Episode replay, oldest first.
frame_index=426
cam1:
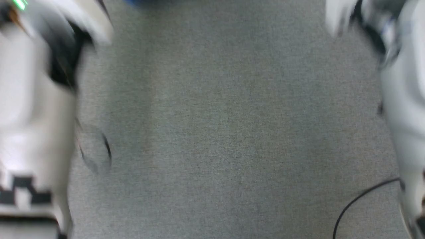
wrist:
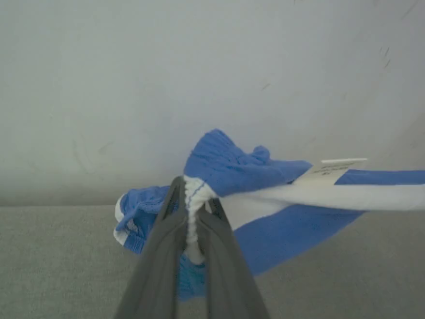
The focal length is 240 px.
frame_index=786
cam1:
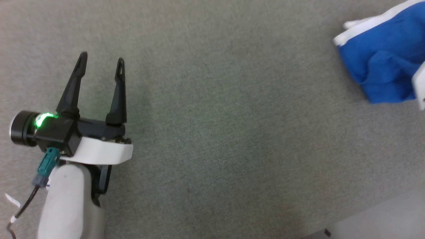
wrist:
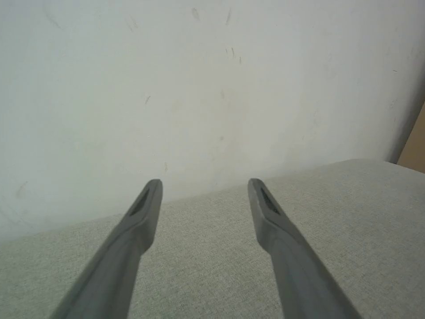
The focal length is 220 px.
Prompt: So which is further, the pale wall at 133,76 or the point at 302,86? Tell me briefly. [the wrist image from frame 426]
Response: The point at 302,86, by depth.

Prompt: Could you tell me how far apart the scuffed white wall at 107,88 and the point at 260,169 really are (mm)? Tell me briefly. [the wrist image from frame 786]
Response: Just about 400 millimetres.

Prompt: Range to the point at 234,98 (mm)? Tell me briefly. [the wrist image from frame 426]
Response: 291 millimetres, roughly.

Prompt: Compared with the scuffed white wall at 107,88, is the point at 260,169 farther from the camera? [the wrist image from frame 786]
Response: Yes

